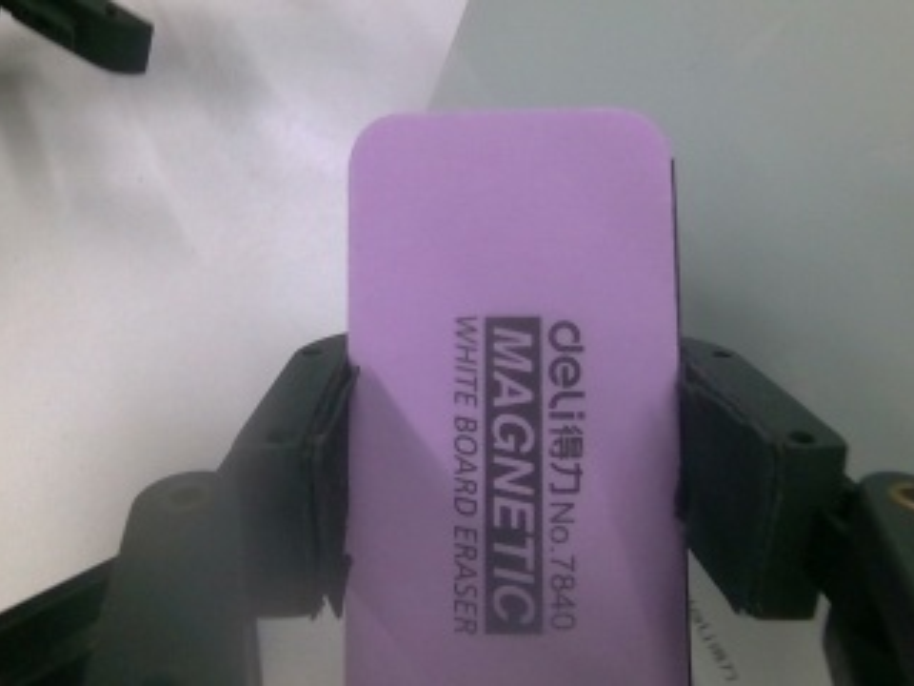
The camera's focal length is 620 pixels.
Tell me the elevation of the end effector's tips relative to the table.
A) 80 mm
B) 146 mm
A)
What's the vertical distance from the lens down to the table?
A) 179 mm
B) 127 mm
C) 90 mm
A)
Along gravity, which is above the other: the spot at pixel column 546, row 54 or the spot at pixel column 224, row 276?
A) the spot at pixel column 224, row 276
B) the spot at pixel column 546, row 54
B)
